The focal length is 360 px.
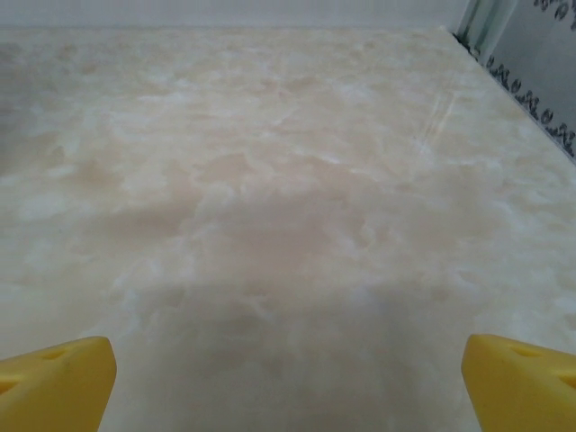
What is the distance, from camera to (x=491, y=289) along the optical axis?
0.187 metres

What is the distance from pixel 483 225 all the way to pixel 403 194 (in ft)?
0.167

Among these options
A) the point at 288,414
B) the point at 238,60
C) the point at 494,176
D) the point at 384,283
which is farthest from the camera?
the point at 238,60

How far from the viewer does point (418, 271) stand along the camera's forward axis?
192 mm

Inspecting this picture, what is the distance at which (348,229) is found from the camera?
0.208 meters

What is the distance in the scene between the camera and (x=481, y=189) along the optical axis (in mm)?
236

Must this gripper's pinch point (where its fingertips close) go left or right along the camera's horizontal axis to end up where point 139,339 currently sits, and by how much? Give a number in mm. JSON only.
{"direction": "left", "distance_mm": 68}

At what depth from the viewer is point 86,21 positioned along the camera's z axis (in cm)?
38.6

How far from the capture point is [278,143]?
25.5cm

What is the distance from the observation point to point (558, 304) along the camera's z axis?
183mm

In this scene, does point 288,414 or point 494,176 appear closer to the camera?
point 288,414

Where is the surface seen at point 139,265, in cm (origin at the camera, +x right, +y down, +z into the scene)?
(-7.8, 2.4, 18.5)

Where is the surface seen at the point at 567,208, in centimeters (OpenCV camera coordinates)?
(18.3, -0.8, 22.9)

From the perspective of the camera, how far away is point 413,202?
0.225 m

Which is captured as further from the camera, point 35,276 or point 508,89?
point 508,89

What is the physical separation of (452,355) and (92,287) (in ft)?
0.579

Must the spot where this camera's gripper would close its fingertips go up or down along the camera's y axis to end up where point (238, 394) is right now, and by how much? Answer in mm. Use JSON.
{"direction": "down", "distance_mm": 38}

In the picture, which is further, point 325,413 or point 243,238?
point 243,238

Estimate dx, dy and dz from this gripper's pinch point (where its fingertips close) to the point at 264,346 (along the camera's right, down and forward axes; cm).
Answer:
(-1.2, 2.2, 6.8)

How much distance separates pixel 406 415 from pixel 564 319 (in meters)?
0.102

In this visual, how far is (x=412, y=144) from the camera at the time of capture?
10.36 inches

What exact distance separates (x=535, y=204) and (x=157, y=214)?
0.240 meters

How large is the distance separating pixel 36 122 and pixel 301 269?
8.84 inches

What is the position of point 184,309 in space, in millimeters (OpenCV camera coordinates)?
(-50, 43, 170)

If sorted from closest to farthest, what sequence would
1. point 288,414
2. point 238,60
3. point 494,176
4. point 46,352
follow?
point 46,352 → point 288,414 → point 494,176 → point 238,60

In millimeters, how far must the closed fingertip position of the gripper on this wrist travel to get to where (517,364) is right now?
52

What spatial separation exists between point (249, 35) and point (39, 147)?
23.0cm
